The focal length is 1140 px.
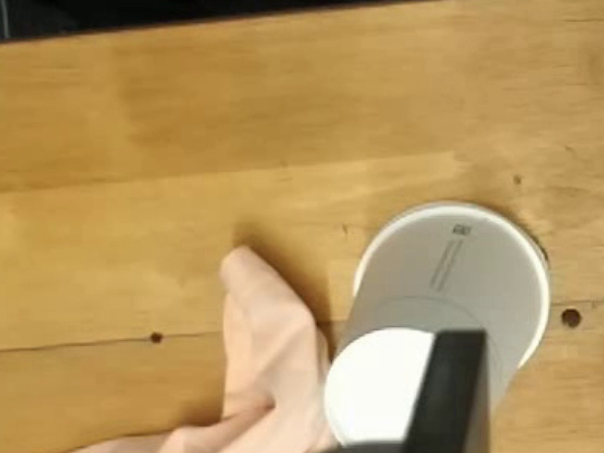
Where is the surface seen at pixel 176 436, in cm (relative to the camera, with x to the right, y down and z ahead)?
(-5.7, 10.1, 57.6)

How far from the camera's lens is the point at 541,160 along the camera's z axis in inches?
19.85

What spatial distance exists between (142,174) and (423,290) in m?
0.17

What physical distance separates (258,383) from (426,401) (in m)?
0.42

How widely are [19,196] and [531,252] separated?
0.799ft

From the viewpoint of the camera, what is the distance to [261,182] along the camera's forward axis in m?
0.55

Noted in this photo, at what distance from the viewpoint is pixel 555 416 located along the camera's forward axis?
0.54 meters

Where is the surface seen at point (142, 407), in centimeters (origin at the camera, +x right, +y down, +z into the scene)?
(-7.5, 8.9, 59.8)

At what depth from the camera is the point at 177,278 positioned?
0.57 m

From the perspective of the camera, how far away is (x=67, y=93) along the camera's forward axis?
22.11 inches

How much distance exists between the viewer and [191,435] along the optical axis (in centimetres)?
57.2

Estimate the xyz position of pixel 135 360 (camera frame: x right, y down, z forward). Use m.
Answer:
(-0.077, 0.065, 0.592)

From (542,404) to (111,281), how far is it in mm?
215

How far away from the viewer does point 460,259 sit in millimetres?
480

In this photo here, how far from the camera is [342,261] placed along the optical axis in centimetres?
54.8

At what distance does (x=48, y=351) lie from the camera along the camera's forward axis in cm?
60.4
